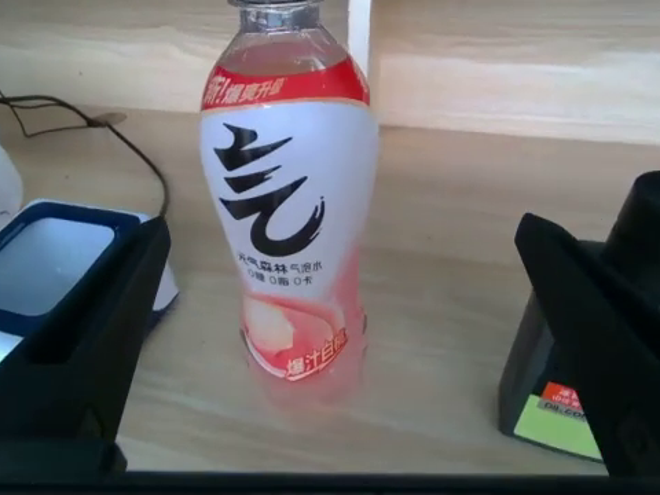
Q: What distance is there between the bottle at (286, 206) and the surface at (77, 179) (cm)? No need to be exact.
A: It comes to 36 cm.
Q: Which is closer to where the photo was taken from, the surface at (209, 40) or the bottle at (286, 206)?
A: Should be the bottle at (286, 206).
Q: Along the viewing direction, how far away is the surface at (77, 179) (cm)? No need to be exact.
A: I'd estimate 42 cm.
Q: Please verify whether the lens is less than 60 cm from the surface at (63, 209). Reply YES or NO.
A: YES
